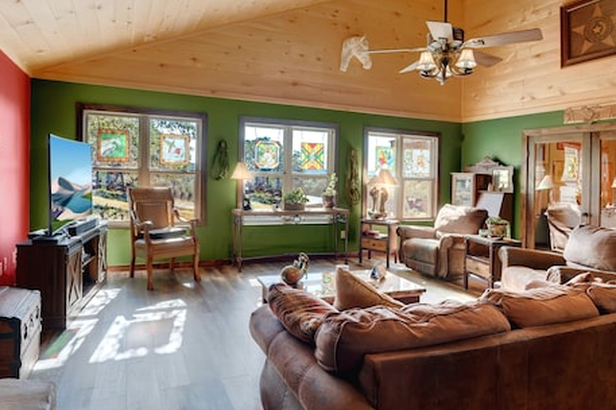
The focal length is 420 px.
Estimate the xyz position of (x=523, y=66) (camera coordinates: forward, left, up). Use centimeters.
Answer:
(646, -322, 207)

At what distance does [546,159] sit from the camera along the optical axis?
6.32 metres

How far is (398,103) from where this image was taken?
23.8ft

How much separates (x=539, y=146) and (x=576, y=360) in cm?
554

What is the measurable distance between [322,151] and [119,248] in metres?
3.43

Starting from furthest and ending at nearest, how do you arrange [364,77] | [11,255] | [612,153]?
[364,77], [612,153], [11,255]

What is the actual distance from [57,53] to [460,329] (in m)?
5.04

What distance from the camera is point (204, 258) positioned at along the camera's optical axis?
19.5ft

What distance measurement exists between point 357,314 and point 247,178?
4701 millimetres

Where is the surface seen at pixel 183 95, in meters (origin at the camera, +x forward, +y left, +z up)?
(5.76, 1.75, 1.54)

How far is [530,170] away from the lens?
21.3 feet

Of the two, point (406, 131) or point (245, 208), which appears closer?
point (245, 208)

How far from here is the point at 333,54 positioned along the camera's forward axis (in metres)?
6.64

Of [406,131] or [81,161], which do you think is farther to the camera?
[406,131]

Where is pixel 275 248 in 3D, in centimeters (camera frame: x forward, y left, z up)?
(648, 52, -69)

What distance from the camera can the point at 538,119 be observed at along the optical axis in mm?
6355

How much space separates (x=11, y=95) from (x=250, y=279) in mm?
3326

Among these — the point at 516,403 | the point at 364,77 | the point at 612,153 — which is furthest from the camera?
the point at 364,77

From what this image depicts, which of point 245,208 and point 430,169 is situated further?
point 430,169

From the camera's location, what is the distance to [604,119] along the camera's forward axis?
5511mm

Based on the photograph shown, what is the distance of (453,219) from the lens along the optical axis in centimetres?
577

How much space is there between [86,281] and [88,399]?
2.31 metres

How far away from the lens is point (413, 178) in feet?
24.7
